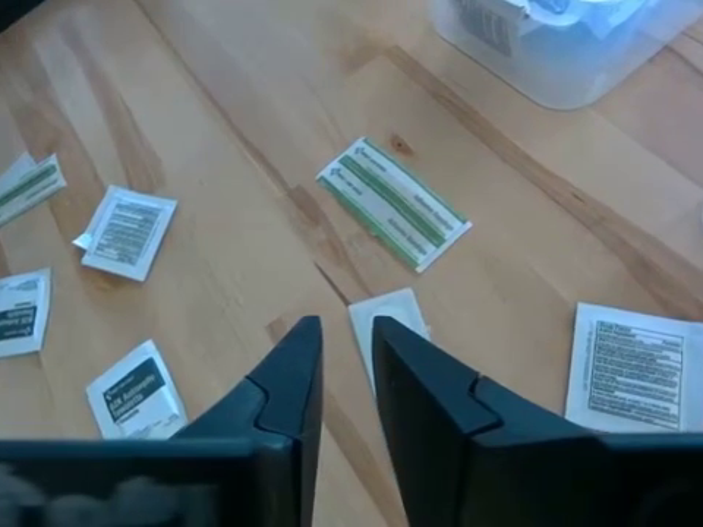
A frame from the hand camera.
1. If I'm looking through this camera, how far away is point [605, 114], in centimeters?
approx. 27.1 cm
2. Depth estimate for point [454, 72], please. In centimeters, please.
approx. 30.1 cm
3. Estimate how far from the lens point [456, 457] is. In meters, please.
approx. 0.066 m
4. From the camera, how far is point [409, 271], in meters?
approx. 0.258 m
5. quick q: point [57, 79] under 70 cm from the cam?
yes
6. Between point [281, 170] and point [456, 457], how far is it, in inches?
approx. 10.0 in
